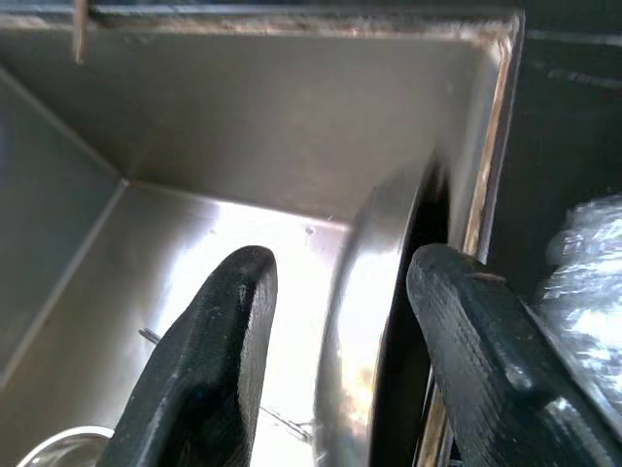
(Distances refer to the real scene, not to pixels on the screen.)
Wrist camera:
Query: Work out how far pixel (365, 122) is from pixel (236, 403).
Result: It's about 22.1 cm.
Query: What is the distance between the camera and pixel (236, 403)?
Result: It's 6.0 cm away.
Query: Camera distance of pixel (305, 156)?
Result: Close to 31.1 cm.
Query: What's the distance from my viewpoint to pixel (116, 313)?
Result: It's about 41.8 cm away.
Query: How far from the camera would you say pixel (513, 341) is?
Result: Pixel (513, 341) sits about 6.0 cm away.
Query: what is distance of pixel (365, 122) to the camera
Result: Close to 25.3 cm.
